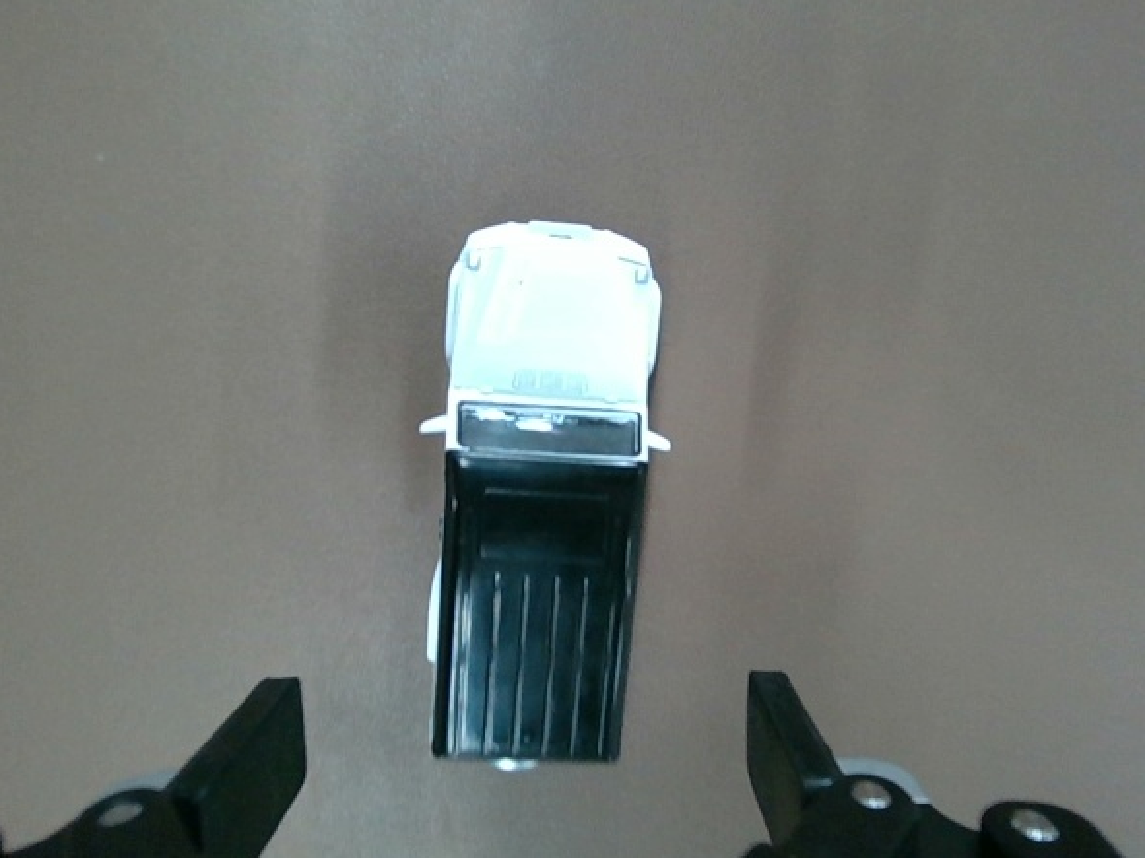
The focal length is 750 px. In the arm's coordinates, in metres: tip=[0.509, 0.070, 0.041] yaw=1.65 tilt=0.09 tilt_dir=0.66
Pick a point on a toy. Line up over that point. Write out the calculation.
Toy: at (540, 585)
Going straight down, the gripper lands at: (529, 685)
Offset right in the picture ≈ 0.003 m
Offset up in the picture ≈ 0.024 m
Picture right, in the arm's axes = (cos(yaw), sin(yaw)) = (cos(1.65), sin(1.65)) = (-0.079, 0.997)
Picture up, in the arm's axes = (-sin(yaw), cos(yaw)) = (-0.997, -0.079)
Move = offset right × picture right + offset up × picture up = 0.003 × (-0.079, 0.997) + 0.024 × (-0.997, -0.079) = (-0.024, 0.001) m
Goal = tip + move = (0.509, 0.070) + (-0.024, 0.001) = (0.485, 0.071) m
Distance to move = √((-0.024)² + 0.001²) = 0.024 m
Lined up before moving (within 0.02 m)? 0.024 ≥ 0.02, so no
